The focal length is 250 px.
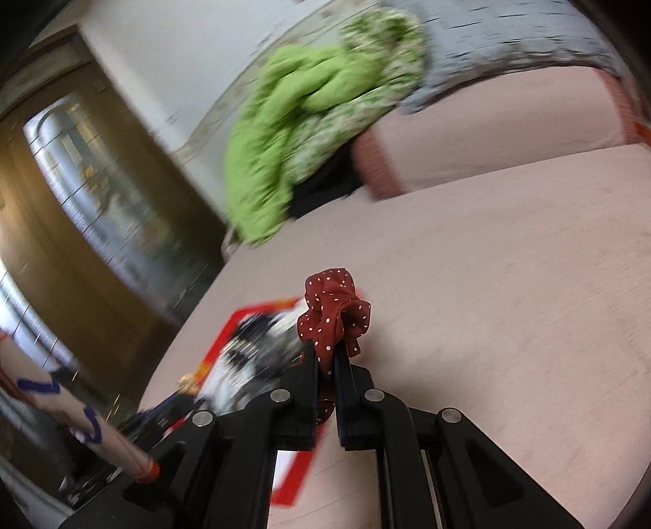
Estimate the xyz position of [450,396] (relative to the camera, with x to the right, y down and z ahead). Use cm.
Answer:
(11.1, 10.0, 17.8)

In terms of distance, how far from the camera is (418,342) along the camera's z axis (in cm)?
24.0

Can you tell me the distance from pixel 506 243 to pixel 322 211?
492mm

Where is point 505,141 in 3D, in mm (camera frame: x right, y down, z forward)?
(375, -283, 343)

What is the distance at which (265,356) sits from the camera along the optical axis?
0.875 feet

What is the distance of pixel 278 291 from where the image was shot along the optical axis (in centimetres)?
49.0

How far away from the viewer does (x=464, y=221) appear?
0.33 meters

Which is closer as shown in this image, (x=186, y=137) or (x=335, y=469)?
(x=335, y=469)

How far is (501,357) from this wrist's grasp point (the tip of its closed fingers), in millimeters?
166

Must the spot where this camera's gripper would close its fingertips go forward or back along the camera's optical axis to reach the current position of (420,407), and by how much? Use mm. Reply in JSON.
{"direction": "forward", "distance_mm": 59}

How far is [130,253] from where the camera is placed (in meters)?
0.86

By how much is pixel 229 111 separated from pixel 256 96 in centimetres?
32.2

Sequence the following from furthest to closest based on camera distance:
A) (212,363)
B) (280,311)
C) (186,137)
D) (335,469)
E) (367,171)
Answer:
(186,137)
(367,171)
(212,363)
(280,311)
(335,469)

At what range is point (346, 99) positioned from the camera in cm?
47.9

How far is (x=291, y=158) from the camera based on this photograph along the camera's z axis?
66.8 centimetres

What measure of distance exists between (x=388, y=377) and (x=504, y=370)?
0.377 feet

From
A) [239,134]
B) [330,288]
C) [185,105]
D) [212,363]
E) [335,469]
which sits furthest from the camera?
[185,105]

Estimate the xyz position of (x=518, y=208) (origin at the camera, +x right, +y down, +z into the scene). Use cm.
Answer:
(28.8, -10.7, 26.9)

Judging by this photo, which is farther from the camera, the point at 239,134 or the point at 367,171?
the point at 239,134

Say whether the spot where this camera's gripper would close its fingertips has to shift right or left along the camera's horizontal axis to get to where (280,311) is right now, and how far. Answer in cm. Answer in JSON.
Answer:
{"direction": "left", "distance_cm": 6.2}

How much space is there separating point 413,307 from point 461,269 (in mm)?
77

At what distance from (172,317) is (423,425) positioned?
3.838 ft

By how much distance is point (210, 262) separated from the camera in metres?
1.18

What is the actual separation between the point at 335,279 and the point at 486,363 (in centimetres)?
16.3

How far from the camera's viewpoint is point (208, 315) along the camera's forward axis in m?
0.62

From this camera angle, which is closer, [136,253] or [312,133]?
[312,133]

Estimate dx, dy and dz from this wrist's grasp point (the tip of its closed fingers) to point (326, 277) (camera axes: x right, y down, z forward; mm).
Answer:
(2, -38, 6)
